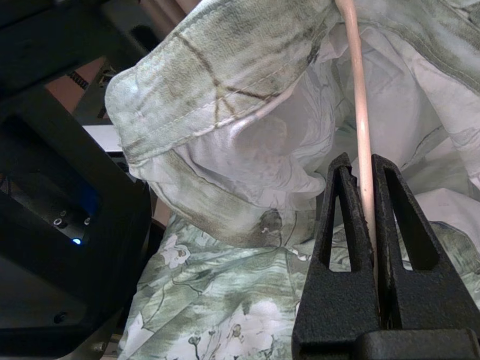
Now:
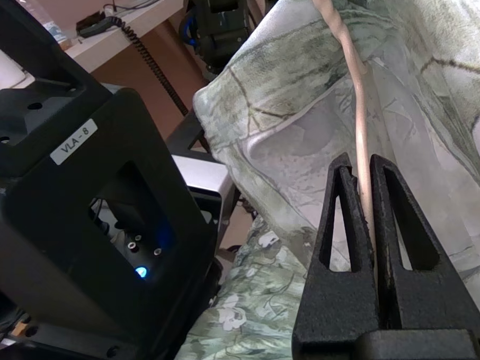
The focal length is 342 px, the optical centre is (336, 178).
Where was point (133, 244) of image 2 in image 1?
[59, 220]
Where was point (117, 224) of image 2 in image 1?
[35, 203]
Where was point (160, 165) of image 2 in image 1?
[57, 121]
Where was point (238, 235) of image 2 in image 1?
hidden
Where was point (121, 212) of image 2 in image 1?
[35, 188]
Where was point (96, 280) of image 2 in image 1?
[12, 242]
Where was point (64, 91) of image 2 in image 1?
out of view
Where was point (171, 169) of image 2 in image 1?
[72, 125]
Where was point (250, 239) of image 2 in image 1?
hidden
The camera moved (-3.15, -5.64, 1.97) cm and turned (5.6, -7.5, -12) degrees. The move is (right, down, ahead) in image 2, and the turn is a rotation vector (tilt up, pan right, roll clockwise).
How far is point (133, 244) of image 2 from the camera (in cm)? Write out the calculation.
In image 1: (59, 220)
Lens distortion: small
With the camera's turn undone = (59, 220) rotated by (-5.6, 7.5, 12) degrees = (119, 199)
Parallax in y = 199 - 244 = -45 px
Pixels from centre = 199 - 178 = 21 px
Depth = (focal length * move down - pixels from centre * move ahead) / parallax = (342 * (-5.64) - 21 * 1.97) / (-45) = (-1928.88 - 41.37) / (-45) = -1970.25 / (-45) = 43.8 cm
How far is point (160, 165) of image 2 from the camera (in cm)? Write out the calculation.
In image 1: (57, 121)
Lens distortion: small
With the camera's turn undone = (57, 121) rotated by (-5.6, 7.5, 12) degrees = (141, 112)
Parallax in y = 112 - 165 = -53 px
Pixels from centre = 112 - 178 = -66 px
Depth = (focal length * move down - pixels from centre * move ahead) / parallax = (342 * (-5.64) - (-66) * 1.97) / (-53) = (-1928.88 - (-130.02)) / (-53) = -1798.86 / (-53) = 33.9 cm
